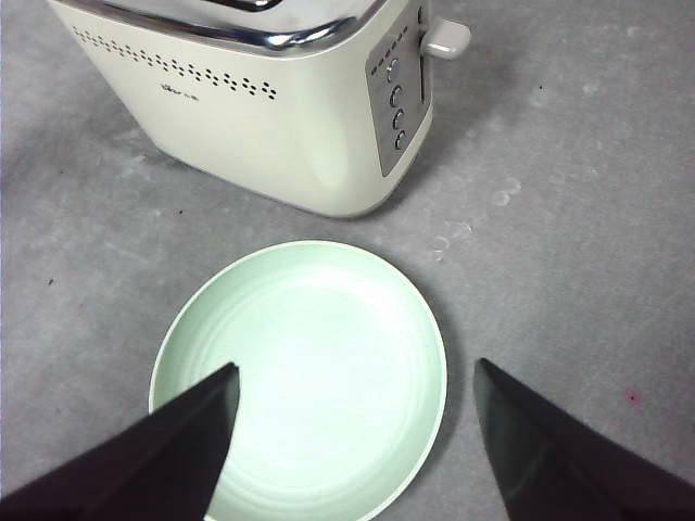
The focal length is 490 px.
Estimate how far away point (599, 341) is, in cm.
33.3
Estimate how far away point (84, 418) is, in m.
0.359
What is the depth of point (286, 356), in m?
0.356
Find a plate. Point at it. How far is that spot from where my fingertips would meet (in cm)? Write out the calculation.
Where the fingertips would meet: at (360, 376), depth: about 12.3 cm
Plate: at (315, 368), depth: about 34.9 cm
Forward = object depth - fingertip depth = 34.9 - 12.3 = 22.6 cm
Right of the fingertips: about -3.0 cm
Down from the fingertips: about 4.9 cm
Total distance = sqrt(forward^2 + right^2 + down^2) = sqrt(22.6^2 + (-3.0)^2 + 4.9^2) = 23.3 cm
